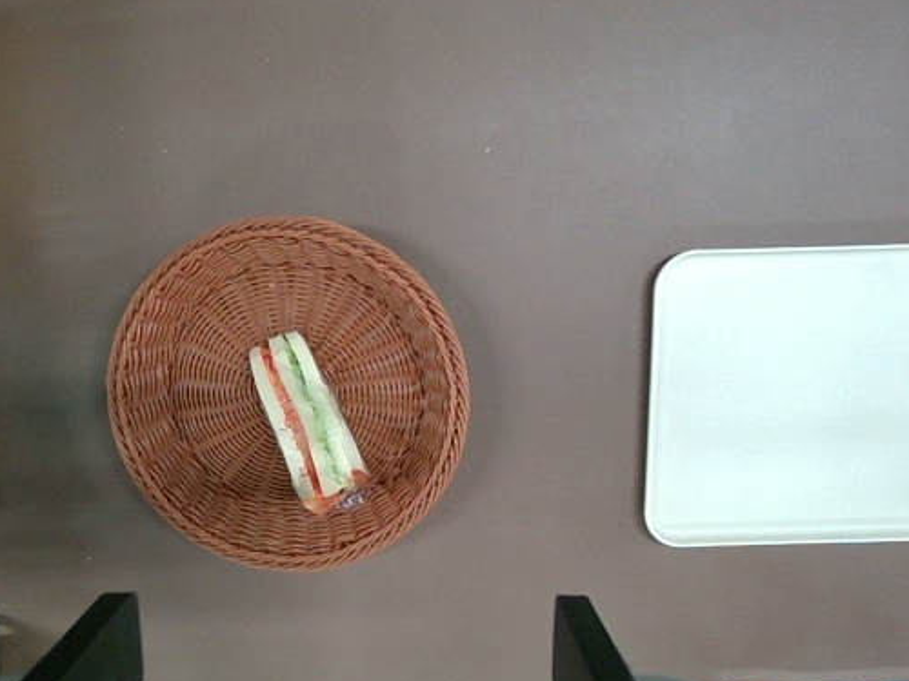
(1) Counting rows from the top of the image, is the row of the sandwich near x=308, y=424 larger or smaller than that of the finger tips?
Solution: The row number is smaller for the sandwich near x=308, y=424.
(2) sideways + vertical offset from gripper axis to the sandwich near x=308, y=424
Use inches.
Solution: Go 2.3 in to the left and 1.7 in down.
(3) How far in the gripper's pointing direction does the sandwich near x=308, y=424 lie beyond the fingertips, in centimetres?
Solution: 37.2 cm along the approach axis.
